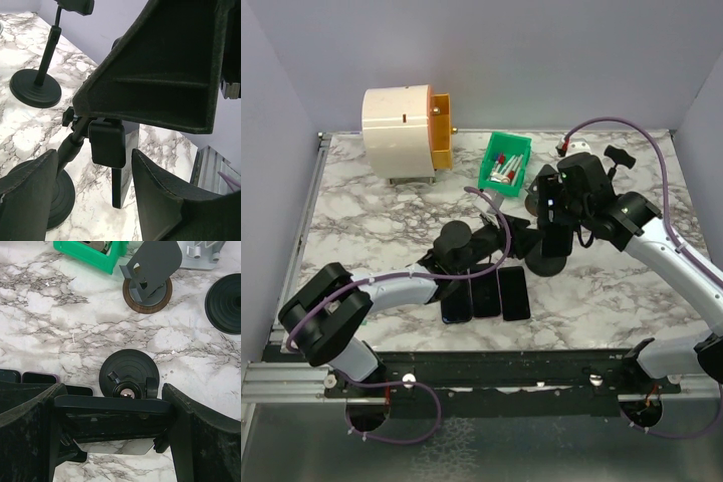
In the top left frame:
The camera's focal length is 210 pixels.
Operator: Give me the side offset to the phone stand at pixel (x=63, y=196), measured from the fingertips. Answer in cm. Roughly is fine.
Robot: 6 to the left
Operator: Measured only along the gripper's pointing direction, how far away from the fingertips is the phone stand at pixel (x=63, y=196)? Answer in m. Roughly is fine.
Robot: 0.04
